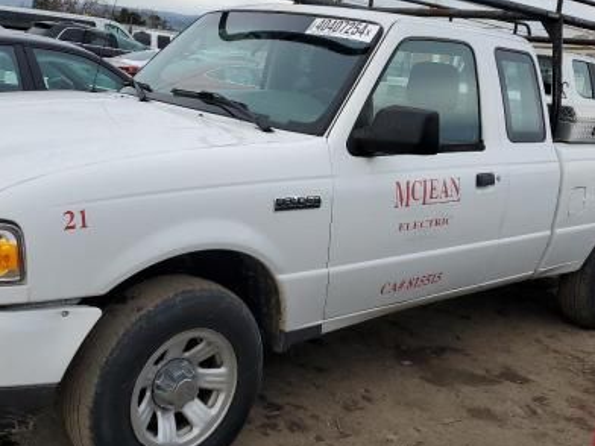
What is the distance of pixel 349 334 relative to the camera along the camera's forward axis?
4.84 meters

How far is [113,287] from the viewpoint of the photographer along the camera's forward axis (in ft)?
8.65

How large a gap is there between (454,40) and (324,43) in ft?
2.53

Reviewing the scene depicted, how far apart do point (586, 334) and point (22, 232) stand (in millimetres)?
4368

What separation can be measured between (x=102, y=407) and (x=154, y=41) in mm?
22596

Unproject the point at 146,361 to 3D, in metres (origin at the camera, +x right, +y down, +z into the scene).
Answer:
(-0.54, 0.49, 2.76)

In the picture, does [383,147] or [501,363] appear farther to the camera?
[501,363]

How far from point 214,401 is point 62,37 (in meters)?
16.2

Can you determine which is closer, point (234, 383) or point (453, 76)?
point (234, 383)

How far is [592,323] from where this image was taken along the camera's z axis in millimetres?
5532

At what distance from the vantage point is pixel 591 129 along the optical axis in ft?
16.0

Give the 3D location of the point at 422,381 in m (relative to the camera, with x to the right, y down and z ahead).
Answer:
(0.69, 0.87, 4.31)

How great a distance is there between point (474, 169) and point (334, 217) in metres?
1.03

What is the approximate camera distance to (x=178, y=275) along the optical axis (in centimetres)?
293

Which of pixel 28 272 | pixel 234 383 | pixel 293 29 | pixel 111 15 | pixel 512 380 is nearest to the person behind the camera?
pixel 28 272

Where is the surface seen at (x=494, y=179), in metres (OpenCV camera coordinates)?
(1.02, -0.23, 4.04)

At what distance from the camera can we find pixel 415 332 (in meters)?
5.03

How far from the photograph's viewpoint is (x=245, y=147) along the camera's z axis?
3.00 m

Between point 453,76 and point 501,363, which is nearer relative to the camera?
point 453,76

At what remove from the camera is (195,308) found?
9.24ft

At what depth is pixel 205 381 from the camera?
3.03 metres

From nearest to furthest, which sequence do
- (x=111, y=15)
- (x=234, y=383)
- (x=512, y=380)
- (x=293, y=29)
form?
(x=234, y=383)
(x=293, y=29)
(x=512, y=380)
(x=111, y=15)

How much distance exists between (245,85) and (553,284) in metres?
3.80
